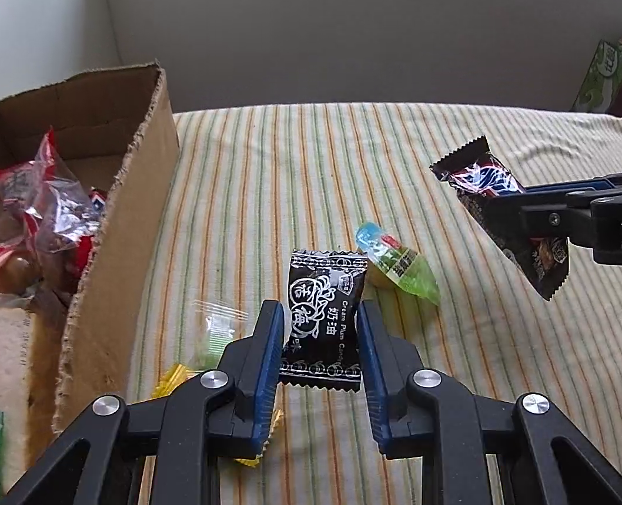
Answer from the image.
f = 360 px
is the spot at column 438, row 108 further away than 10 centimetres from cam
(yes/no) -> yes
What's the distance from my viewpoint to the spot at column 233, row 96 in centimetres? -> 66.6
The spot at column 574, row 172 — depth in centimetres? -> 23.0
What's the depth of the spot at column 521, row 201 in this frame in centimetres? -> 12.7
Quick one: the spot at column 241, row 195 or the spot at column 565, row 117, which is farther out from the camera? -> spot at column 565, row 117
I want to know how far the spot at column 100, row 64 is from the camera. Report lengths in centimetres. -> 48.9
